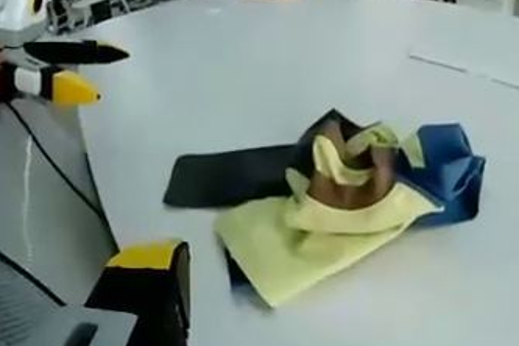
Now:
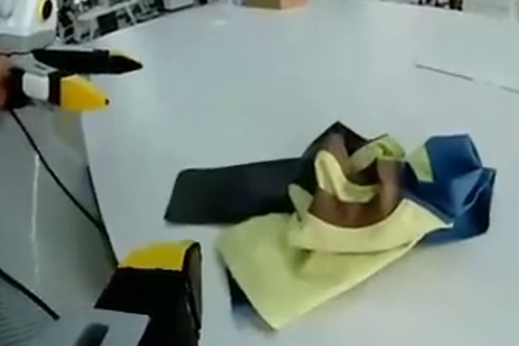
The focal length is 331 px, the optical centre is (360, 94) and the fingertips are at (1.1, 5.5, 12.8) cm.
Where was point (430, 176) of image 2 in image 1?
[422, 162]
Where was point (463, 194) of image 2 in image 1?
[454, 179]
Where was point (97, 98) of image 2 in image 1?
[88, 93]
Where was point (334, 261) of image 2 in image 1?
[330, 241]
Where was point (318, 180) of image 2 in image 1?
[316, 163]
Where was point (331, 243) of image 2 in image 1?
[327, 224]
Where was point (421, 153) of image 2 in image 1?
[414, 140]
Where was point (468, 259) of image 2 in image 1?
[459, 243]
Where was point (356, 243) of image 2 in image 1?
[351, 225]
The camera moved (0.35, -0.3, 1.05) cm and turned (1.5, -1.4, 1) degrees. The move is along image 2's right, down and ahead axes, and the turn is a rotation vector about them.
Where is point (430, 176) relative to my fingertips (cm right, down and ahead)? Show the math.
In image 1: (422, 162)
Lens distortion: small
Without the rotation = (422, 162) rotated by (-1.5, 1.4, -1) degrees = (432, 170)
Disparity in y = 170 - 176 = -6 px, too small to triangulate
Estimated depth ≈ 25.2 cm
Right of the camera ≈ 5.5 cm
Down from the camera ≈ 6.5 cm
Offset = (right, down, depth) - fingertips = (5.5, 6.5, 25.2) - (1.1, 5.5, 12.8) = (4.4, 1.0, 12.4) cm
Would the fingertips close on that exact spot? no
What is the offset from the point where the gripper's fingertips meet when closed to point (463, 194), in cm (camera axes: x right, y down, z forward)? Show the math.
In image 1: (454, 179)
Lens distortion: small
Without the rotation = (454, 179) rotated by (-1.5, 1.4, -1) degrees = (465, 187)
Disparity in y = 187 - 194 = -7 px, too small to triangulate
Estimated depth ≈ 23.3 cm
Right of the camera ≈ 7.8 cm
Down from the camera ≈ 7.5 cm
Offset = (right, down, depth) - fingertips = (7.8, 7.5, 23.3) - (1.1, 5.5, 12.8) = (6.7, 2.0, 10.5) cm
Would the fingertips close on that exact spot? no
